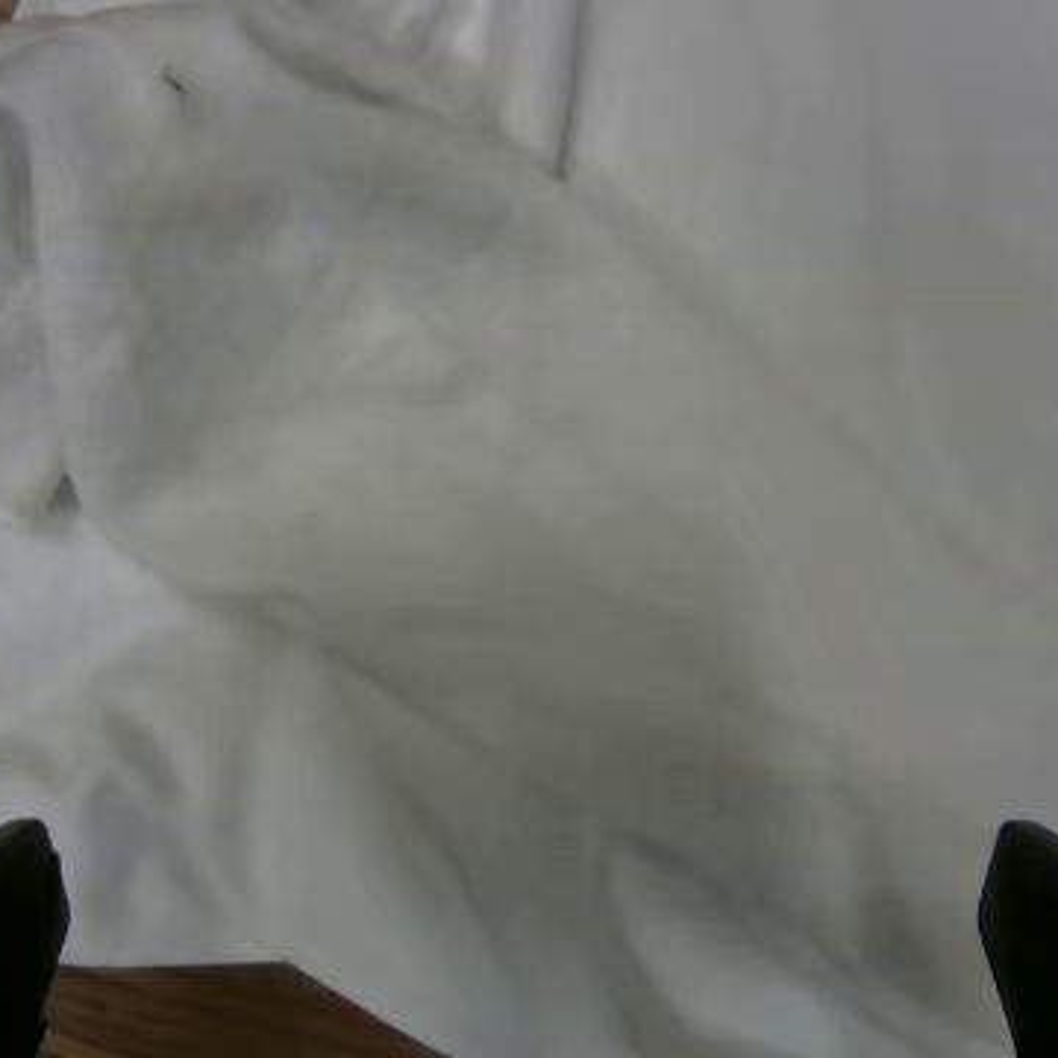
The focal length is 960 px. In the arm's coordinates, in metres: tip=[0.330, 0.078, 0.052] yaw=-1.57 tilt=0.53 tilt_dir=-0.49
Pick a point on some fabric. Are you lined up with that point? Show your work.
Fabric: pixel (518, 556)
Going straight down, the gripper lands at: (420, 735)
Gap right in the image ≈ 0.016 m
Gap up in the image ≈ 0.030 m
Image right, in the arm's axes = (cos(yaw), sin(yaw)) = (cos(-1.57), sin(-1.57)) = (0.001, -1.000)
Image up, in the arm's axes = (-sin(yaw), cos(yaw)) = (1.000, 0.001)
Move = gap right * image right + gap up * image up = 0.016 * (0.001, -1.000) + 0.030 * (1.000, 0.001) = (0.030, -0.016) m
Target = tip + move = (0.330, 0.078) + (0.030, -0.016) = (0.360, 0.062) m
Distance to move = sqrt(0.030^2 + (-0.016)^2) = 0.034 m
Lined up (within 0.02 m)? 0.034 >= 0.02, so no
